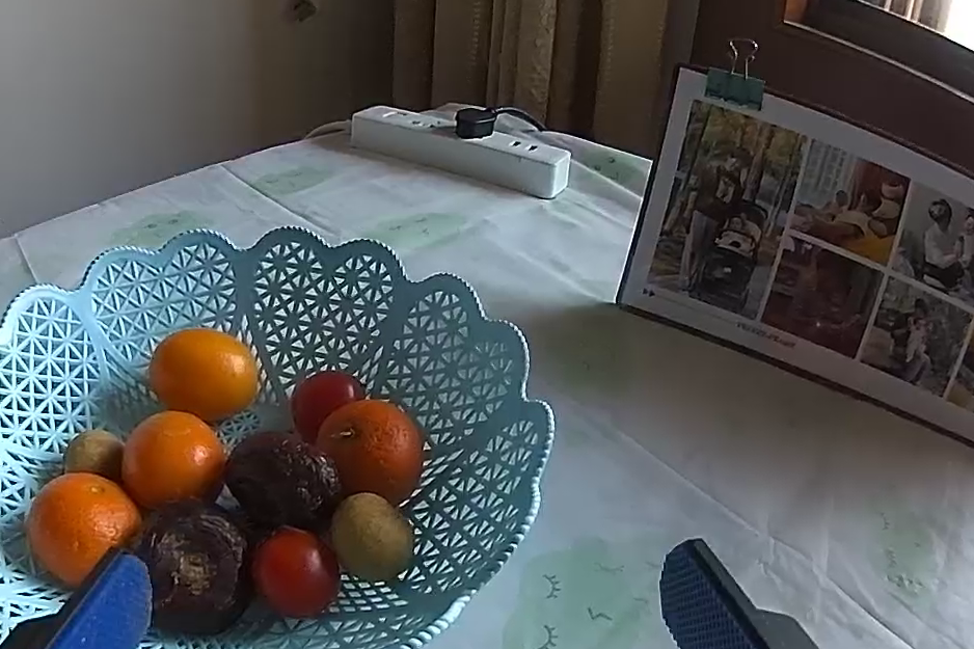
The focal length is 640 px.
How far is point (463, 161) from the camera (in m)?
0.48
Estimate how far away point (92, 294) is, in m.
0.25
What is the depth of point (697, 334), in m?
0.33
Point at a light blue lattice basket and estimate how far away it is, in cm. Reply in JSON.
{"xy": [61, 369], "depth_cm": 24.1}
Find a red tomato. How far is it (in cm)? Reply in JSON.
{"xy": [298, 579], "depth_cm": 18.0}
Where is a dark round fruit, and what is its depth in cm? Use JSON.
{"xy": [189, 546], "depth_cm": 18.0}
